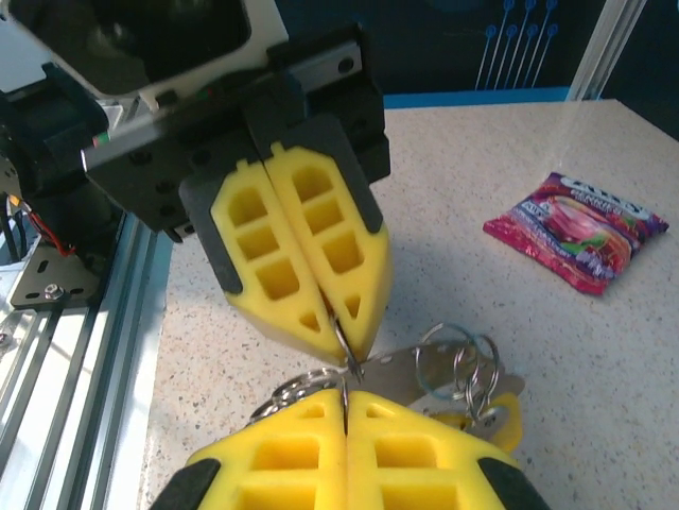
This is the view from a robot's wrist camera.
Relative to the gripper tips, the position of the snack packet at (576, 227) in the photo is higher.
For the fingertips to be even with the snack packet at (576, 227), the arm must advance 31.7 centimetres.
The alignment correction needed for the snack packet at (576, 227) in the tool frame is 23.3 centimetres to the right and 8.2 centimetres down.
